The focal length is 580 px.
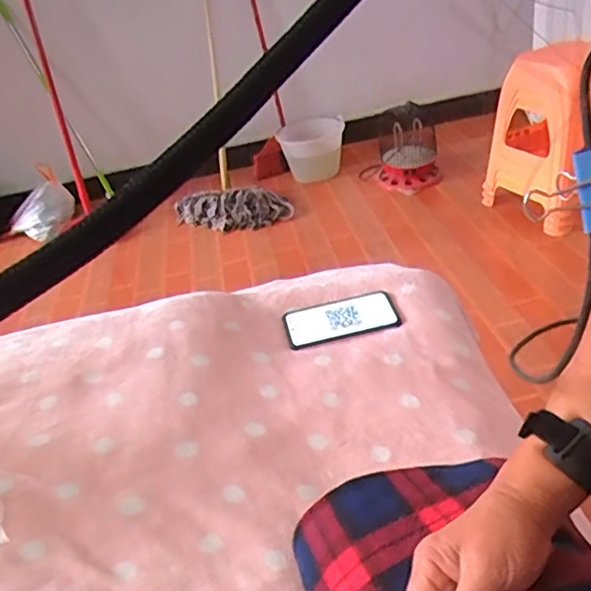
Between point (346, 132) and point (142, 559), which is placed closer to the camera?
point (142, 559)

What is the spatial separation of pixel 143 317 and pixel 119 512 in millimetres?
310

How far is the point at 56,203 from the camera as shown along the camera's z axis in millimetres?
2423

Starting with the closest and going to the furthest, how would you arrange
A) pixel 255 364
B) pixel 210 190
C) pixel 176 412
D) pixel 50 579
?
pixel 50 579 → pixel 176 412 → pixel 255 364 → pixel 210 190

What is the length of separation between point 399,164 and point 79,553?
1854 mm

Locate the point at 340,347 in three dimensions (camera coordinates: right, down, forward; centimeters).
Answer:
(6.3, 7.2, 81.3)

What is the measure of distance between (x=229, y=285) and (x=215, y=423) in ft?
4.291

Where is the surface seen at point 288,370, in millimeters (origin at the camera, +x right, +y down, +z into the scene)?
(-9, 100, 781)

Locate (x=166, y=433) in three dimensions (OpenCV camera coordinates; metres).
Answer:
(-0.151, 0.162, 0.683)

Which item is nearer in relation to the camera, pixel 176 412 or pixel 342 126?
pixel 176 412

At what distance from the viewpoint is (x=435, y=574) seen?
0.389 meters

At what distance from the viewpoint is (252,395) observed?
28.88 inches

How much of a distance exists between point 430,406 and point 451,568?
31.8 cm

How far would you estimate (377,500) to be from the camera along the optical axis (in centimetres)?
52.1

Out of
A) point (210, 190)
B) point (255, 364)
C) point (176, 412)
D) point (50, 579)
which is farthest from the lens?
point (210, 190)

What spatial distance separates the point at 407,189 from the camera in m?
2.206

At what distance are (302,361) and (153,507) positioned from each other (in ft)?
0.908

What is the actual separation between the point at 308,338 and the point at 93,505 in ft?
1.157

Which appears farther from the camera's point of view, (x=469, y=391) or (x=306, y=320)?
(x=306, y=320)

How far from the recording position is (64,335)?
2.808 ft

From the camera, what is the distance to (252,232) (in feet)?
7.154

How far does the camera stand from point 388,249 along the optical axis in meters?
2.059

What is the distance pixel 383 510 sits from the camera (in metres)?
0.508
